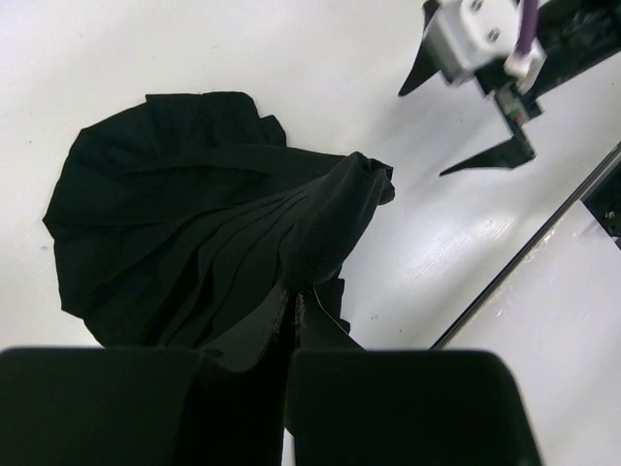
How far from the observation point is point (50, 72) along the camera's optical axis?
453mm

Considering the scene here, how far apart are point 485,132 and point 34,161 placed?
1.936 ft

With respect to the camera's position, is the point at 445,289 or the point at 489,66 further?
the point at 445,289

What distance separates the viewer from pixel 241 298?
0.418 meters

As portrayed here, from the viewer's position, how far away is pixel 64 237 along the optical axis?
0.436 m

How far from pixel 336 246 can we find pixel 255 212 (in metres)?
0.315

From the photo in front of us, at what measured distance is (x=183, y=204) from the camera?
1.479 ft

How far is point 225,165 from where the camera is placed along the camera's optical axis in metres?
0.458

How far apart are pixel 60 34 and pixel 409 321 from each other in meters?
0.566

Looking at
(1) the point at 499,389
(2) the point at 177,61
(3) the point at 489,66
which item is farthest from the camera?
(2) the point at 177,61

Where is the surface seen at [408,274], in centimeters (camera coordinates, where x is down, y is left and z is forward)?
(5.0, -13.1, 50.9)

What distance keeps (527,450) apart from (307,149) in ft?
1.608

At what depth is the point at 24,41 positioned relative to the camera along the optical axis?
45.1 cm

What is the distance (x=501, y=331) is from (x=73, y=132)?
1.994 feet

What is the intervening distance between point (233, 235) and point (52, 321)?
22.8 centimetres

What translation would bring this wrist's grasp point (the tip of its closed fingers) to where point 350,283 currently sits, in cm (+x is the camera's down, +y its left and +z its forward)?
(4.5, -5.8, 34.5)

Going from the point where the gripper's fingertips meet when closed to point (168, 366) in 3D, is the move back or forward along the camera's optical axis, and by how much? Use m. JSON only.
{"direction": "back", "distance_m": 0.116}

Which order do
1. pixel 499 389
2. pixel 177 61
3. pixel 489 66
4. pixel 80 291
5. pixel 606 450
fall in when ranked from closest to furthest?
pixel 499 389, pixel 489 66, pixel 80 291, pixel 177 61, pixel 606 450

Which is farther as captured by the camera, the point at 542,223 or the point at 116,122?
the point at 542,223

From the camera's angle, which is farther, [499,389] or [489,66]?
[489,66]

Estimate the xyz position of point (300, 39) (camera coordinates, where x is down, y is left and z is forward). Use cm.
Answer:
(-26.7, 1.4, 51.4)

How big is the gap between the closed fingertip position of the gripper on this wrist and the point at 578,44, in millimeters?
257

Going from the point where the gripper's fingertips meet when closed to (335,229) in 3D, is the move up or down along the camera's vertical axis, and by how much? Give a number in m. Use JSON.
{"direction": "up", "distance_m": 0.019}

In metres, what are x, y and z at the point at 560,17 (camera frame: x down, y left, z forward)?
(-0.145, -0.166, 0.250)

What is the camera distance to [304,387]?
0.032 meters

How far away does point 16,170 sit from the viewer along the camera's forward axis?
43.8 centimetres

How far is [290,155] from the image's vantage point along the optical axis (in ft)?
1.546
